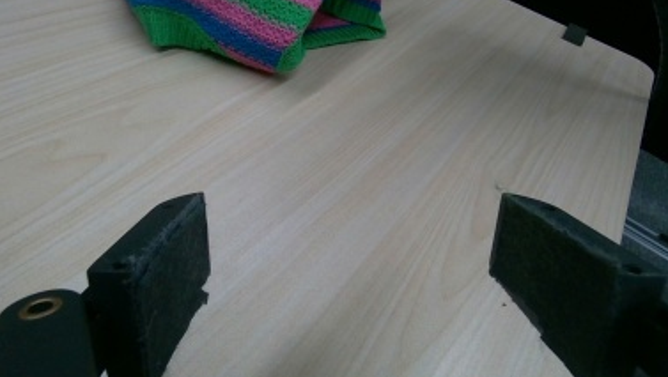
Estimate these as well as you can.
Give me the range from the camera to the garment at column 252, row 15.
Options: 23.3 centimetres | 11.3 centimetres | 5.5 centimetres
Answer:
23.3 centimetres
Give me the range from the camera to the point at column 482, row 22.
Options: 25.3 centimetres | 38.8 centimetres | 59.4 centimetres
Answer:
38.8 centimetres
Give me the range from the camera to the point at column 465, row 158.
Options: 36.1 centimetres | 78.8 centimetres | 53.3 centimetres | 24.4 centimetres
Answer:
24.4 centimetres
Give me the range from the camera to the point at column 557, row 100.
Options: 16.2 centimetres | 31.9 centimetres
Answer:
31.9 centimetres
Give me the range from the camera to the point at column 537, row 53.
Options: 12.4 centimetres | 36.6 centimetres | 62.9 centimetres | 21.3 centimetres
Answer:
36.6 centimetres
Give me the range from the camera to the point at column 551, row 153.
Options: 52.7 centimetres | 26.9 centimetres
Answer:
26.9 centimetres
